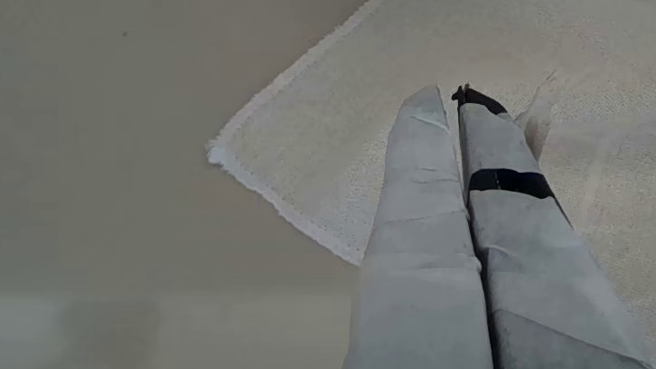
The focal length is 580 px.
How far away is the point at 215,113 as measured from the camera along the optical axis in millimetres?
232

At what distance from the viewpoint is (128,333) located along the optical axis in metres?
0.247

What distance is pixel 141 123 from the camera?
237 mm

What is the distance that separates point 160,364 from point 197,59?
0.121m

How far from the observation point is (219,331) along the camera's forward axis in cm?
23.9

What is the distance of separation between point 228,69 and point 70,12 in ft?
0.216

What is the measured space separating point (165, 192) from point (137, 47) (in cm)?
5.7

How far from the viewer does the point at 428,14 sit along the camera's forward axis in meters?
0.208

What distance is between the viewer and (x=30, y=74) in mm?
242

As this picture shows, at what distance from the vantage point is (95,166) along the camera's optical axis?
0.796ft

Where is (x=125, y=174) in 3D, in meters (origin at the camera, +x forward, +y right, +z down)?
(0.241, -0.078, -0.005)

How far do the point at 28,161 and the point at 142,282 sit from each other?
6.6cm

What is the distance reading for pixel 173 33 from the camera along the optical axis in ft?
0.754

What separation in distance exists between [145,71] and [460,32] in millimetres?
122

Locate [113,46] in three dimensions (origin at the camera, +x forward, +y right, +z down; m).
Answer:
(0.234, -0.082, -0.054)

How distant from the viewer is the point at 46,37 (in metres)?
0.238

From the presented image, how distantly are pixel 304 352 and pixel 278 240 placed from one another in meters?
0.045

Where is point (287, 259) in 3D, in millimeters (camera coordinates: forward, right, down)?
(231, -14, 28)
